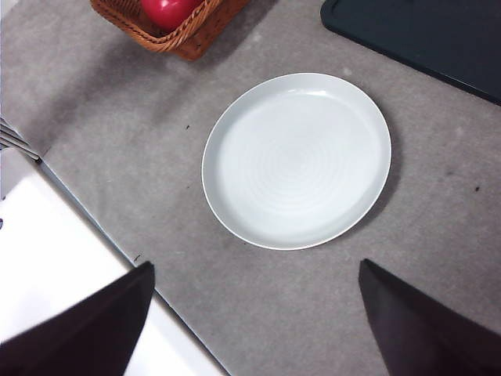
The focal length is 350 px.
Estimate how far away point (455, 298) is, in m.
0.275
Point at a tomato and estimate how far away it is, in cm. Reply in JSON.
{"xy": [167, 15], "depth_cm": 42.7}
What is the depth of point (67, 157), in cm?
46.4
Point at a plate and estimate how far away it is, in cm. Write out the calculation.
Pixel: (296, 160)
Opposite edges: (204, 192), (387, 131)
Span in pixels = sqrt((387 - 204)^2 + (192 - 131)^2) = 193 px
Actual span ≈ 18.5 cm
Depth = focal length * actual span / span in pixels = 350 * 18.5 / 193 = 33.5 cm
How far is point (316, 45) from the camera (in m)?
0.397
